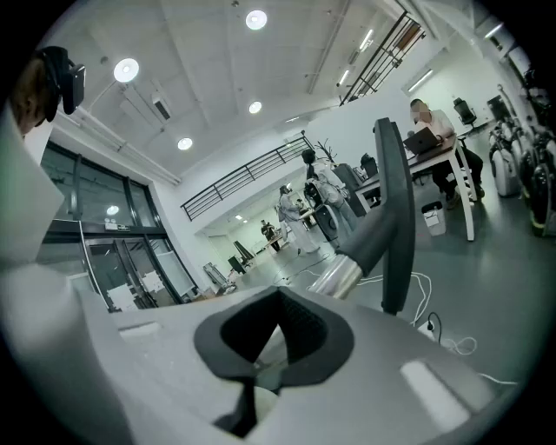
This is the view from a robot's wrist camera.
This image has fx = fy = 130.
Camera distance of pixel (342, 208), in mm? Pixel (342, 208) lies at roughly 1717 mm from the camera.
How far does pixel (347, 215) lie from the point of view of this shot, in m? The distance from the camera to pixel (347, 215) is 1.748 m.
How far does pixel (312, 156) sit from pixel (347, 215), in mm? Measured in 3D, the distance from pixel (347, 215) to pixel (312, 156) is 1004 mm.
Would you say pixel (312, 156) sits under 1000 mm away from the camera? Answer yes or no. no
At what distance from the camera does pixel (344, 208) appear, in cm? The z-distance from the camera to pixel (344, 208) is 171.4 cm.
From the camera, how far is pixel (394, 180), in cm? From the viewpoint of this photo, pixel (394, 180) is 20.5 cm away.
